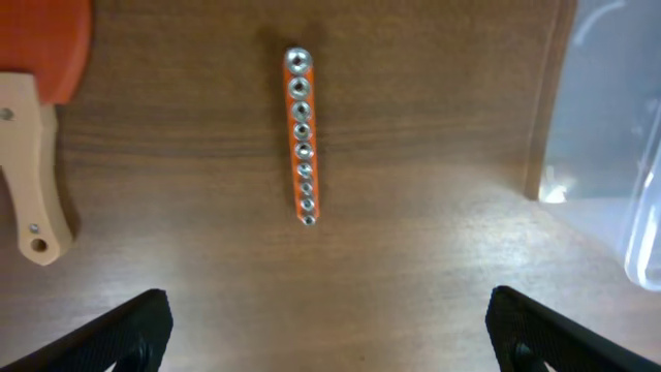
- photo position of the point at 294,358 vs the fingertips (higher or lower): lower
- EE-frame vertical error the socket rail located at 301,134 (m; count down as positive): -0.005
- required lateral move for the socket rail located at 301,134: left
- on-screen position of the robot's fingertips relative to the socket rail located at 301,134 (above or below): below
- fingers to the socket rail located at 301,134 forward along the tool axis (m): 0.144
